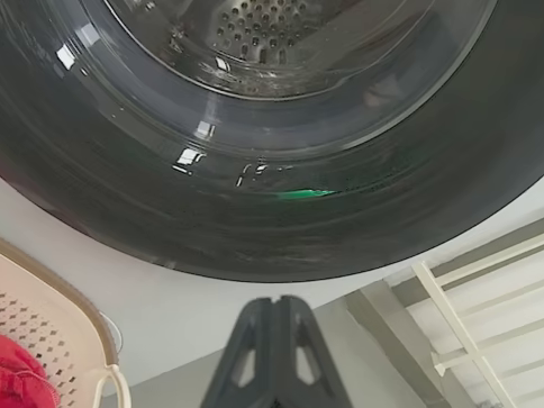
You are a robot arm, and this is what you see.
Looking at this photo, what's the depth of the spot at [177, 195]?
Around 41.4 cm.
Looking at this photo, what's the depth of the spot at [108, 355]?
Around 51.2 cm.
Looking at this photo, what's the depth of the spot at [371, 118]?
Around 40.5 cm.
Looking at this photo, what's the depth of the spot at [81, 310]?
Around 51.5 cm.
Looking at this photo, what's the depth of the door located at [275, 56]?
Around 41.4 cm.
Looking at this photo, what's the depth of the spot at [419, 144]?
Around 39.3 cm.
